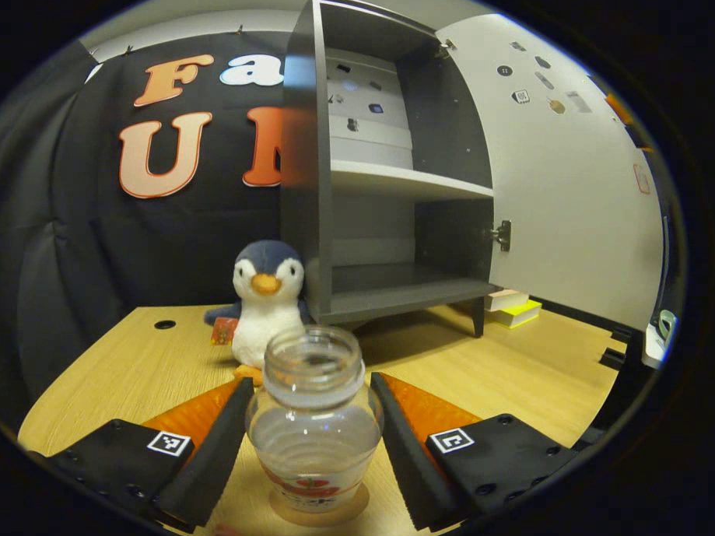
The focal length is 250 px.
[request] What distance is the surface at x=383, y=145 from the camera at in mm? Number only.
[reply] 584
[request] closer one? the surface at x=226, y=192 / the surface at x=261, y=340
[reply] surface at x=261, y=340
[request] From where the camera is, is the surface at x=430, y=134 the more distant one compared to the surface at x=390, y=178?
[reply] yes
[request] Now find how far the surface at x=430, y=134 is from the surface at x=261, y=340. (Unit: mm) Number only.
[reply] 660
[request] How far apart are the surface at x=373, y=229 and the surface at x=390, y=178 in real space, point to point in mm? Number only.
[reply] 283
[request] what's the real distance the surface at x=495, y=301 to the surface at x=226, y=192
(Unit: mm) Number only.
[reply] 753
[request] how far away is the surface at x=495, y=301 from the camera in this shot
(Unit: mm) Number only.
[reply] 513
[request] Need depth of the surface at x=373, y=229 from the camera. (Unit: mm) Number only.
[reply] 592
